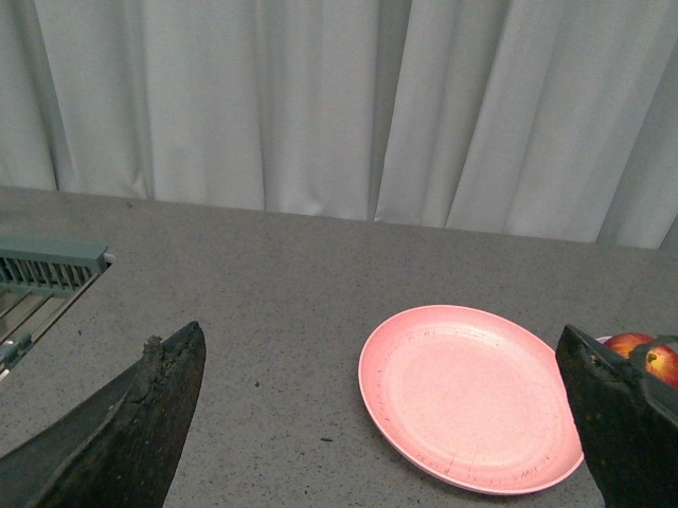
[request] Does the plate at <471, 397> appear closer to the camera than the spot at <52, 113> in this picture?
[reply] Yes.
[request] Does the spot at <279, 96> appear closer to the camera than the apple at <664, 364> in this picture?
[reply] No.
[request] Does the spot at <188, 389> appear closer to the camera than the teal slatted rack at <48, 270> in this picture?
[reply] Yes.
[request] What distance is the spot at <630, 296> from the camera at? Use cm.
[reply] 61 centimeters.
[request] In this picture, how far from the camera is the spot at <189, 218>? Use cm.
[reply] 73 centimeters.
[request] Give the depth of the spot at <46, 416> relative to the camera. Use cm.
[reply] 40 centimeters.
